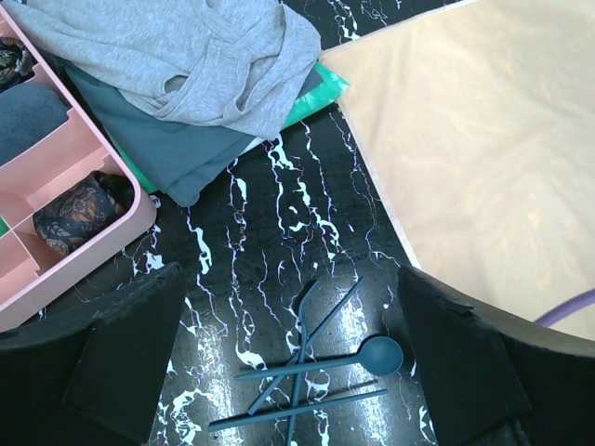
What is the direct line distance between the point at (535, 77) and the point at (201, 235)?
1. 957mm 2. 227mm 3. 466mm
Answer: 3
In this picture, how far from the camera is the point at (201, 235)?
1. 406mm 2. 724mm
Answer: 1
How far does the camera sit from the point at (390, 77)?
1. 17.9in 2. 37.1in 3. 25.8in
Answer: 1
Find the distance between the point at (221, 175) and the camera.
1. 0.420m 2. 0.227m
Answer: 1
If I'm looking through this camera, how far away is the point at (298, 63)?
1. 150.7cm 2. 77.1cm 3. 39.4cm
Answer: 3
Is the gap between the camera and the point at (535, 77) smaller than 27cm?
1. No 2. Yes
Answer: 1
